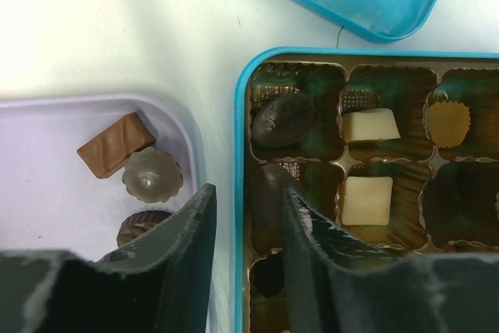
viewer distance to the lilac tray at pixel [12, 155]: 17.8 centimeters
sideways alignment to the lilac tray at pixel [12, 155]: Left: 12.7 centimeters
